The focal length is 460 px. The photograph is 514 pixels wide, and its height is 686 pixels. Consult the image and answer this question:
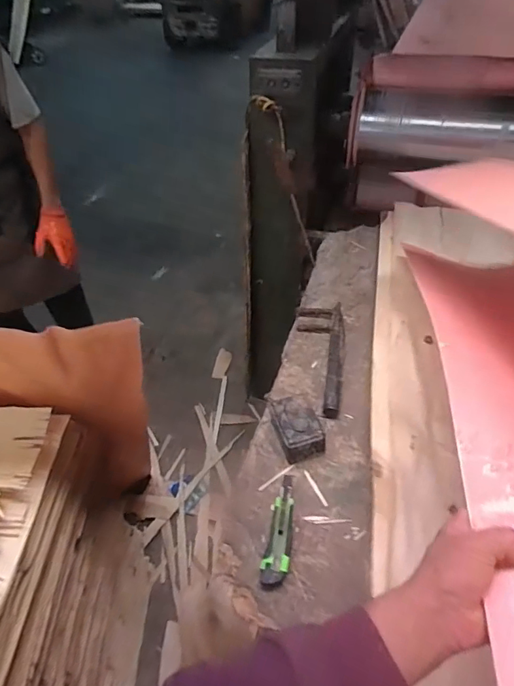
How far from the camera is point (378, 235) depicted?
129.8 cm

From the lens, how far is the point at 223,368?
83.84 inches

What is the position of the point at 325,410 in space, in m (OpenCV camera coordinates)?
(0.137, 0.133, 0.916)

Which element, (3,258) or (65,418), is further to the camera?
(3,258)

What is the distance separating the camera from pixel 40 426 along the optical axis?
81.9 cm

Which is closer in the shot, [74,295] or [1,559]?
[1,559]

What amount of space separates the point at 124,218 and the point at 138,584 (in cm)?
191.2

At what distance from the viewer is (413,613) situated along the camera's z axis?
36.0 cm

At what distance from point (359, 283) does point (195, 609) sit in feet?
3.519

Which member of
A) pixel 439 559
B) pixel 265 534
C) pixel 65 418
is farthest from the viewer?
pixel 65 418

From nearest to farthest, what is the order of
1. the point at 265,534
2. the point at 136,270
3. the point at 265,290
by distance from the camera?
the point at 265,534, the point at 265,290, the point at 136,270

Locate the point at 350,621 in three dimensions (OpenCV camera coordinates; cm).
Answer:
(7.3, 21.6, 35.9)

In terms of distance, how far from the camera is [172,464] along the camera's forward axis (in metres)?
1.793

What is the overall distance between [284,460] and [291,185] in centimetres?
74.0

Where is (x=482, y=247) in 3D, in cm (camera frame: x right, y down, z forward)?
(57.4, -24.2, 117.4)

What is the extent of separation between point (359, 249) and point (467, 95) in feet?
1.733

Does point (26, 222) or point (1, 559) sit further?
point (26, 222)

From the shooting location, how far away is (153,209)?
8.838 ft

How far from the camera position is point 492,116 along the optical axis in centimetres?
130.5

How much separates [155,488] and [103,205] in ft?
4.964

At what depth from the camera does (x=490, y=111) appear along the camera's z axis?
1314 mm

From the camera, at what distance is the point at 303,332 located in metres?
1.096

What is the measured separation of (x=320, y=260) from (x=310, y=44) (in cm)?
54.1
